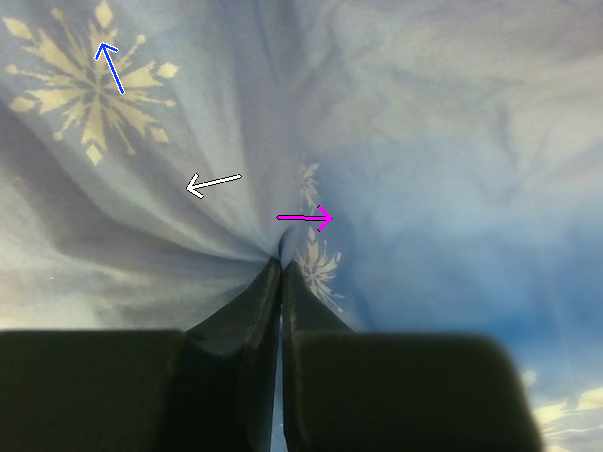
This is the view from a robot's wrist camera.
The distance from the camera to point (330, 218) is 6.0 inches.
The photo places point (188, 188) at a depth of 5.5 inches.
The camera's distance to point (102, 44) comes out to 4.9 inches.
